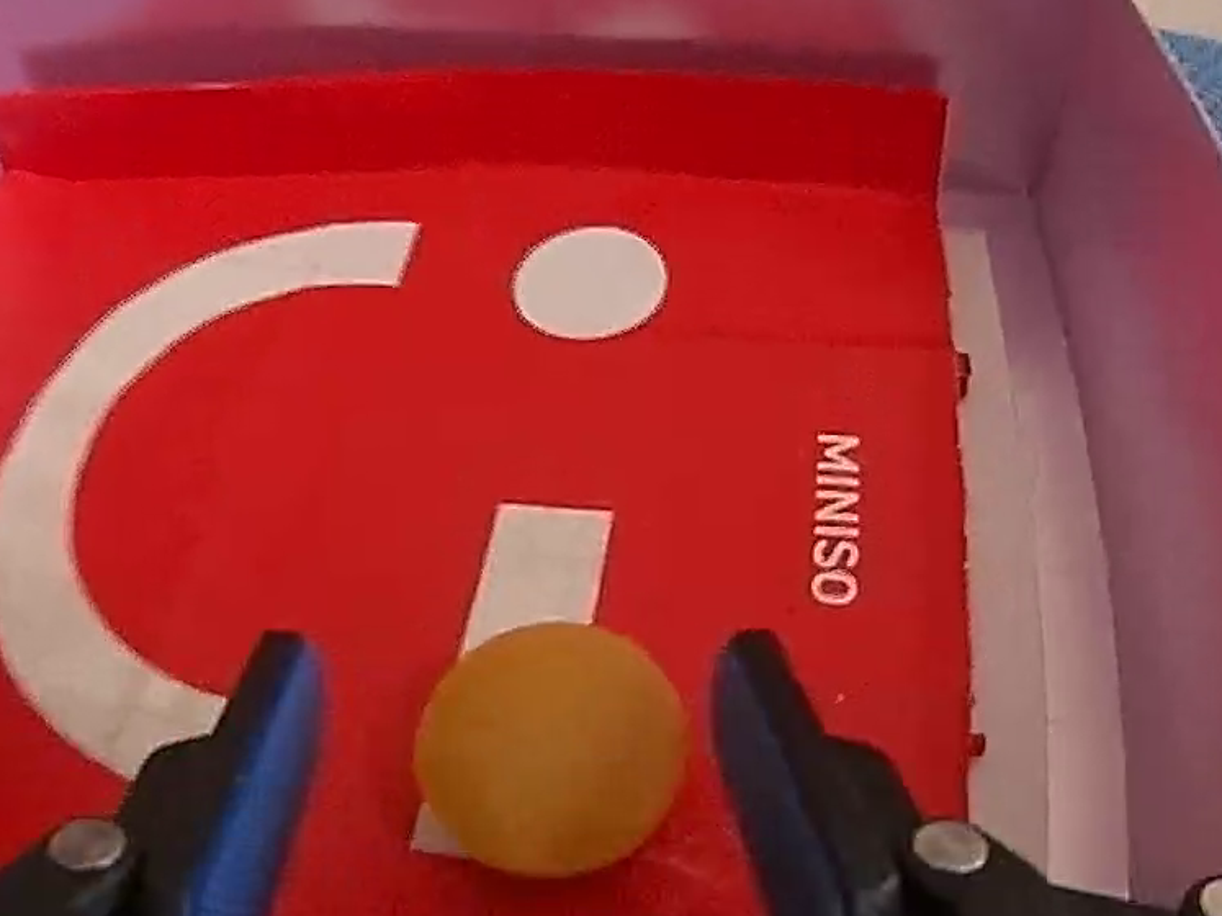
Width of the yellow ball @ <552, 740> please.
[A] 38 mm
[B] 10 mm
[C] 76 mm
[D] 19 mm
A
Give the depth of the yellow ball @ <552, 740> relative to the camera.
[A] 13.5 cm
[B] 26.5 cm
A
